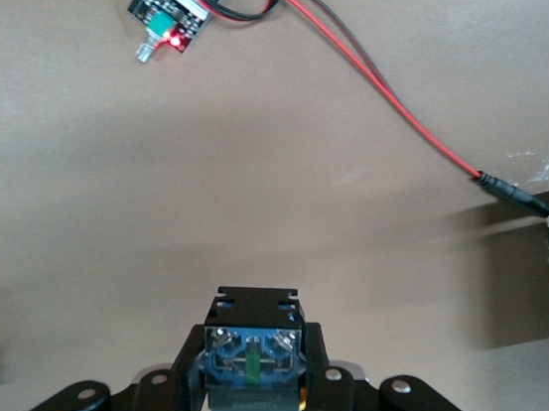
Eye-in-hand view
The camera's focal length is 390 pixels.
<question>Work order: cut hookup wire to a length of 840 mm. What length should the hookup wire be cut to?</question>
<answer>The hookup wire should be cut to 840 mm.</answer>
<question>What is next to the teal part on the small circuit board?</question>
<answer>A glowing red light</answer>
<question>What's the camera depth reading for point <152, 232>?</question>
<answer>25.2 centimeters</answer>
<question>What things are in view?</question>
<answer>A small circuit board, red and black wires, a black connector, and a black gripper with a blue servo</answer>
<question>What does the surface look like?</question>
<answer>Plain, smooth and beige-grey</answer>
